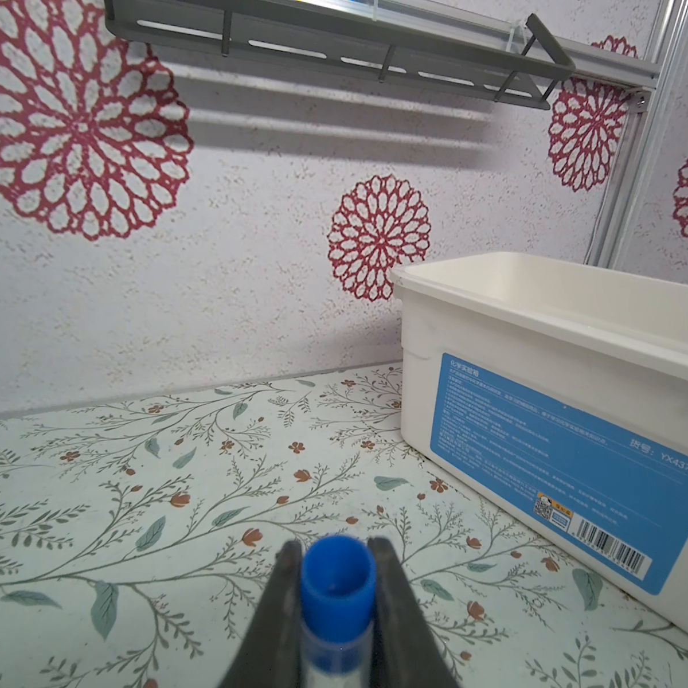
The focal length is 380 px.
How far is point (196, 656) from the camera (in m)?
0.223
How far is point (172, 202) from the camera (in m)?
0.446
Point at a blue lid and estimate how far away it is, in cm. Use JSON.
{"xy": [340, 567], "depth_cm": 7.6}
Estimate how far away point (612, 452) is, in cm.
25.0
